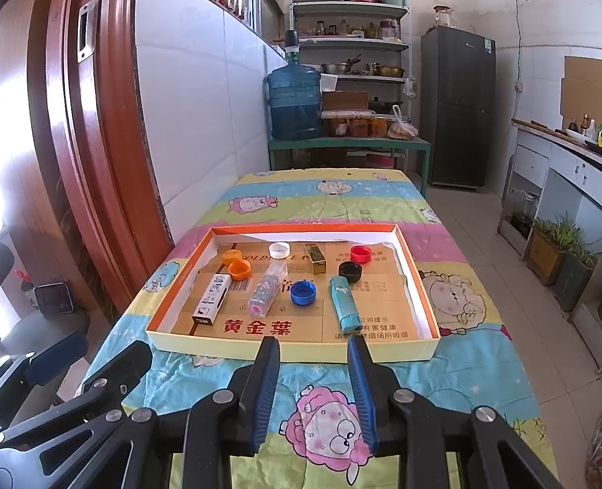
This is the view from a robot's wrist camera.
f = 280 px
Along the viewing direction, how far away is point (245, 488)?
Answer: 142 millimetres
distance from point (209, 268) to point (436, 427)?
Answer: 375 millimetres
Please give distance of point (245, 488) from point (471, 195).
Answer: 2532 millimetres
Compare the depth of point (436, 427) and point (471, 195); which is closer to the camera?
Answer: point (436, 427)
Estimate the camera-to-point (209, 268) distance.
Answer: 388 millimetres
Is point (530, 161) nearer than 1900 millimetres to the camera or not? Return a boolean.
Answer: true
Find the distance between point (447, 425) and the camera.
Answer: 59 millimetres
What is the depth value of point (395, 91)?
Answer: 2170 millimetres
